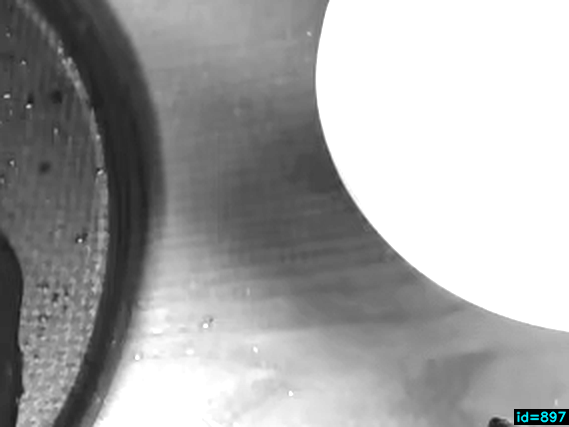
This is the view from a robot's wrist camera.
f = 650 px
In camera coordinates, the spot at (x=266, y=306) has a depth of 0.257 m.
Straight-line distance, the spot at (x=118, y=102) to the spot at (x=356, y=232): 0.110 m.
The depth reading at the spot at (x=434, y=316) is 0.262 m.
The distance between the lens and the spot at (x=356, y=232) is 0.268 m.
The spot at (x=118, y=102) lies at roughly 0.266 m from the camera.
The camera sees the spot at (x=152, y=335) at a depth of 0.251 m.
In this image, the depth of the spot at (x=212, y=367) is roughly 0.250 m.
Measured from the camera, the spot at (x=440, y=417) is 0.253 m away.
